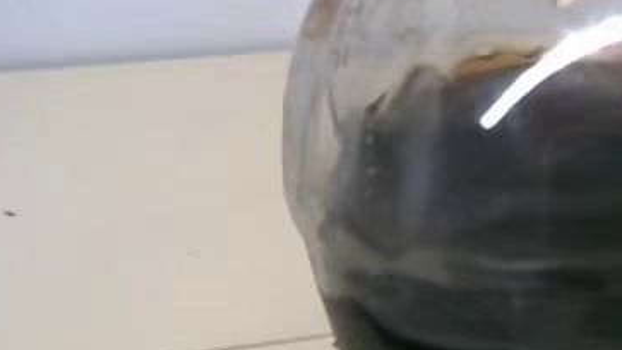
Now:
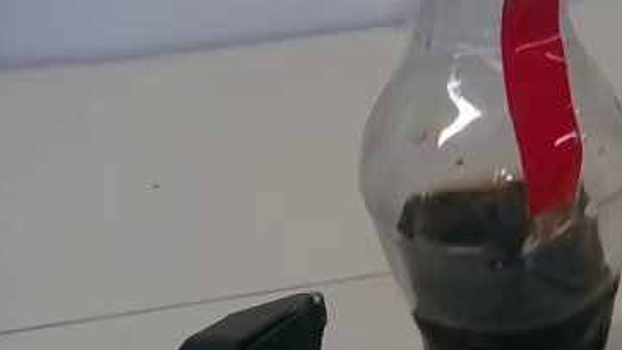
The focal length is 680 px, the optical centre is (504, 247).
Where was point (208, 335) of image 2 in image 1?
on the gripper
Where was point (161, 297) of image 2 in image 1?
out of view
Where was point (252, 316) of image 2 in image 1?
on the gripper
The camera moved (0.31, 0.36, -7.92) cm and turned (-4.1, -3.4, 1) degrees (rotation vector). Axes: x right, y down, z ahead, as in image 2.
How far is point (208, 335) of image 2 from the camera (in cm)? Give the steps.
Match in image 1: it moves with the camera, so can't triangulate
Depth ≈ 7.7 cm
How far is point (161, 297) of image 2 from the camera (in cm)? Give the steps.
Match in image 1: out of view, so can't triangulate
Depth ≈ 30.2 cm
